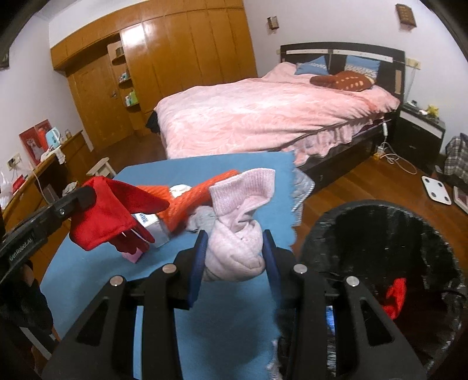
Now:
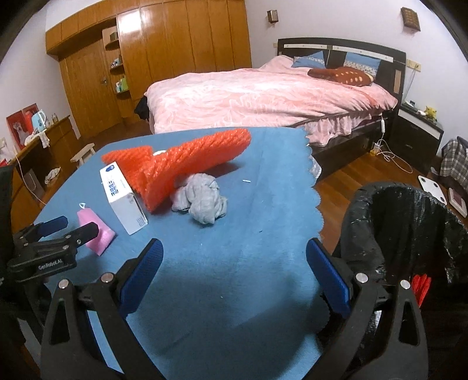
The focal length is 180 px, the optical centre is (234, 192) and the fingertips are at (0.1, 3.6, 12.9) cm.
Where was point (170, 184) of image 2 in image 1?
[184, 213]
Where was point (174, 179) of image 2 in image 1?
[186, 210]
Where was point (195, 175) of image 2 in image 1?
[201, 208]
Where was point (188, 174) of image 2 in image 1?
[196, 205]
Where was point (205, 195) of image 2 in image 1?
[208, 223]
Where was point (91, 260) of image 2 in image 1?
[128, 266]
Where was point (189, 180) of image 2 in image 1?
[197, 210]
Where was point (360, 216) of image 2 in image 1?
[317, 236]
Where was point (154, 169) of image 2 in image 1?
[173, 209]
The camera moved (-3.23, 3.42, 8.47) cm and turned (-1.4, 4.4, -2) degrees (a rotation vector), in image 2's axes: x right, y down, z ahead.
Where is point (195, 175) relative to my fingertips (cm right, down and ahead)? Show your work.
Same point in image 1: (201, 208)
Lens distortion: small
With the camera's turn undone = (201, 208) rotated by (1.4, -4.4, 2) degrees = (186, 202)
Disparity in y = 202 - 175 = 27 px
Pixels from centre = 202 - 192 = 10 px
Depth = (focal length * move down - pixels from centre * move ahead) / disparity = (180 * 3.42 - 10 * 8.47) / 27 = (615.6 - 84.7) / 27 = 530.9 / 27 = 19.7 cm
Right of the camera = (x - centre x) * depth / focal length = (195 - 234) * 19.7 / 180 = -4.3 cm
Down from the camera = (y - centre y) * depth / focal length = (175 - 192) * 19.7 / 180 = -1.9 cm
Offset = (right, down, depth) - fingertips = (-4.3, -1.9, 19.7) - (0.1, 3.6, 12.9) = (-4.4, -5.5, 6.8) cm
Would closing now pinch that exact spot? no
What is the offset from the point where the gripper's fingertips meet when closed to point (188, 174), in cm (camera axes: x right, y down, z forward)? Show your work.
Same point in image 1: (196, 205)
Lens distortion: too large to triangulate
Depth: about 19.5 cm
Right of the camera: about -5.2 cm
Down from the camera: about -2.0 cm
Offset = (right, down, depth) - fingertips = (-5.2, -2.0, 19.5) - (0.1, 3.6, 12.9) = (-5.3, -5.6, 6.6) cm
Would closing now pinch that exact spot? no
